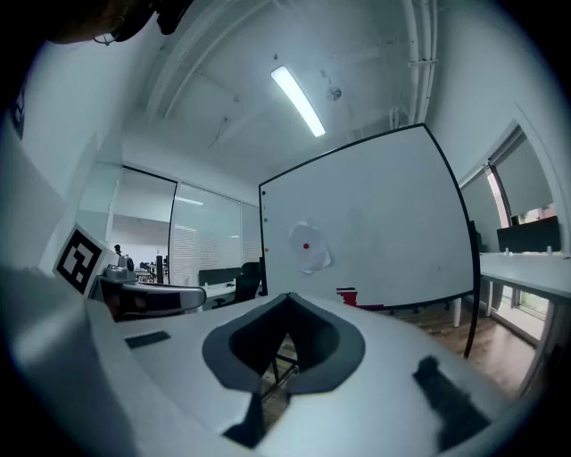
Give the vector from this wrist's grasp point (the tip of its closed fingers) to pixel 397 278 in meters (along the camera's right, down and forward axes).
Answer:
(0.501, 0.172, 0.380)

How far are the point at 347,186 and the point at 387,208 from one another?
0.761 feet

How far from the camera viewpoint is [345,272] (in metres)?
0.62

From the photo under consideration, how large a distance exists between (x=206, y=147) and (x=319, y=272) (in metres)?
3.09

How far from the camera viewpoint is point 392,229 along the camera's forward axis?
528mm

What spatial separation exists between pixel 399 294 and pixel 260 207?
3.293ft

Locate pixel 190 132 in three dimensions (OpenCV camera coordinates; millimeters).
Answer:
(-1937, -1908, 2018)

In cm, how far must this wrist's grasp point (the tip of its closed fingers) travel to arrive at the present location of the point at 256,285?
173.7

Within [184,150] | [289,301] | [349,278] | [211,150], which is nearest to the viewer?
[289,301]

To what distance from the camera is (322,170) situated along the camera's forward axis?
76.3 cm

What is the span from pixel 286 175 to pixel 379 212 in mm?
636

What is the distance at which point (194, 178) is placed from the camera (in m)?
2.04

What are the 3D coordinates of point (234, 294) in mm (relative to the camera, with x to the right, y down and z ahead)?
(-760, 946, 1743)

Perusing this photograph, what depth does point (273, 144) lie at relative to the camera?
2824mm

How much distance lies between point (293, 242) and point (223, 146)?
297.2 centimetres

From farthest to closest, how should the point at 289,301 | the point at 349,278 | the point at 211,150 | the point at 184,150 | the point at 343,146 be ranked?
the point at 211,150
the point at 184,150
the point at 343,146
the point at 349,278
the point at 289,301

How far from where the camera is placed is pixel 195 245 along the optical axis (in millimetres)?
1852

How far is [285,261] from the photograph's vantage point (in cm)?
83.1

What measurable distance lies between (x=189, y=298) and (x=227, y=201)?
106.16 inches

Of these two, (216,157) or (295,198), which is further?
(216,157)

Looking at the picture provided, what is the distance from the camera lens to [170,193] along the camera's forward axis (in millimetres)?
1671

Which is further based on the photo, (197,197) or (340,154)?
(197,197)

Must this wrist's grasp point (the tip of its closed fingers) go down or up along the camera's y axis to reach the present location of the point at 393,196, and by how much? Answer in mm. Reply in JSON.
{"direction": "up", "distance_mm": 201}

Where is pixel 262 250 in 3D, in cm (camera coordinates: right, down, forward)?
(-17.7, 16.2, 95.3)

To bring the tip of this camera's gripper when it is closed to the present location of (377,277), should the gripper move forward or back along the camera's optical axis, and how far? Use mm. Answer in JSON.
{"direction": "forward", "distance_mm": 431}

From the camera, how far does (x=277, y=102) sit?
1.88 m

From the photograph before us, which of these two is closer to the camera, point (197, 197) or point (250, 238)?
point (197, 197)
